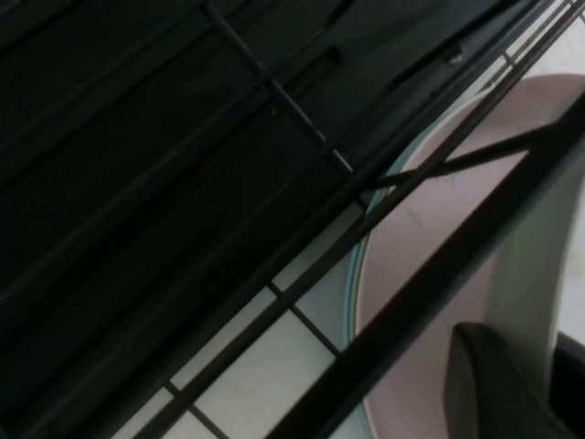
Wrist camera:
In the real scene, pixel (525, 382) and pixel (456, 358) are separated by 0.022 m, point to point.
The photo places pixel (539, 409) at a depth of 0.081 m.
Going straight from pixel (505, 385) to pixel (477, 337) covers 0.018 m.
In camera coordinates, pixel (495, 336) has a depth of 0.106 m.
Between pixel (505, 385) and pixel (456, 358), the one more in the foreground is pixel (505, 385).
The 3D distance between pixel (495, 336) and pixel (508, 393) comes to 0.021 m.
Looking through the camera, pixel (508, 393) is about 0.086 m away.
